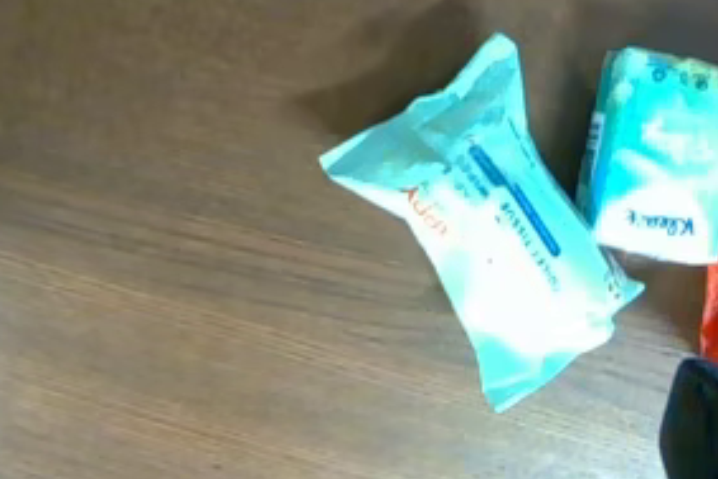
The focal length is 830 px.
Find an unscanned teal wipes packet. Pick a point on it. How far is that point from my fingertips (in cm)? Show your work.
Where the fingertips would meet: at (257, 413), depth ≈ 9.5 cm
Unscanned teal wipes packet: at (445, 166), depth ≈ 30.3 cm
Forward = object depth − fingertip depth = 30.3 − 9.5 = 20.8 cm
Right of the fingertips ≈ 6.7 cm
Down from the fingertips ≈ -1.7 cm
Total distance = √(forward² + right² + down²) = √(20.8² + 6.7² + (-1.7)²) = 21.9 cm
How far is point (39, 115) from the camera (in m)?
0.35
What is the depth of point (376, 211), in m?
0.35
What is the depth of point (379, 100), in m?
0.34
